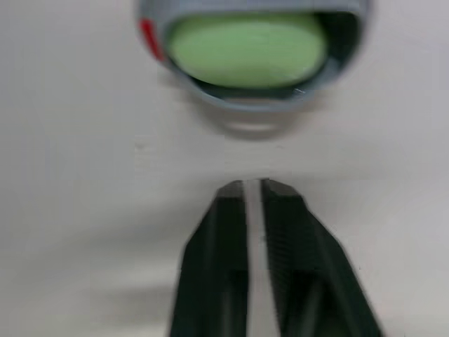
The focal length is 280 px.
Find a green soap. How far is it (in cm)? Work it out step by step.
Position in the image: (256, 50)
Edge pixels: (169, 50), (326, 50)
Size in pixels = 326 - 169 = 157 px
Actual size ~ 4.5 cm
Depth = focal length * actual size / size in pixels = 280 * 4.5 / 157 = 8.0 cm
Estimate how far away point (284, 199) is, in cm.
7.8
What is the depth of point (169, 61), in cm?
8.1
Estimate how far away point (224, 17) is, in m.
0.070
